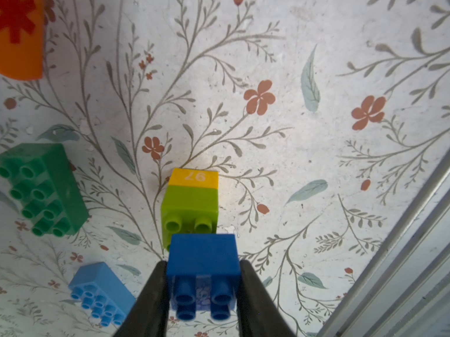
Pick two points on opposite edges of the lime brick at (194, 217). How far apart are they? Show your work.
Actual size ≈ 3.1 cm
Edge pixels: (161, 217), (217, 217)
Size in the image = 217 - 161 = 56 px
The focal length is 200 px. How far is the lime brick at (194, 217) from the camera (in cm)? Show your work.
Depth = focal length * actual size / size in the image = 200 * 3.1 / 56 = 11.1 cm
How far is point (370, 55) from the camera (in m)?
0.095
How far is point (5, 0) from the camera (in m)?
0.083
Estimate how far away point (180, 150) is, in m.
0.128
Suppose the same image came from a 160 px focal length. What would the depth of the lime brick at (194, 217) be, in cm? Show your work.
Depth = focal length * actual size / size in the image = 160 * 3.1 / 56 = 8.9 cm
